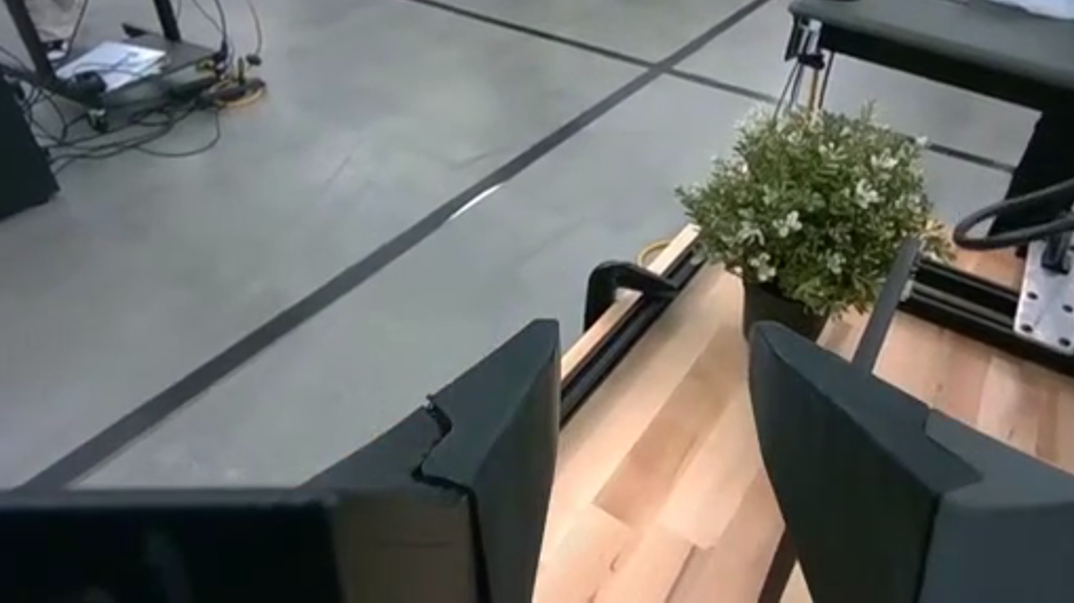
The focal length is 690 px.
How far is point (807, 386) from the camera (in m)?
0.082
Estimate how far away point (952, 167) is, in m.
2.474
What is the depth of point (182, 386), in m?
1.583
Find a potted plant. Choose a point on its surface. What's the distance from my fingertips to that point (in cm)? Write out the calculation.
Where the fingertips would meet: pixel (658, 350), depth ≈ 11.0 cm
Potted plant: pixel (807, 209), depth ≈ 47.2 cm
Ahead = object depth - fingertip depth = 47.2 - 11.0 = 36.2 cm
Right of the fingertips ≈ 13.6 cm
Down from the fingertips ≈ -3.3 cm
Total distance = √(ahead² + right² + down²) = √(36.2² + 13.6² + (-3.3)²) = 38.8 cm
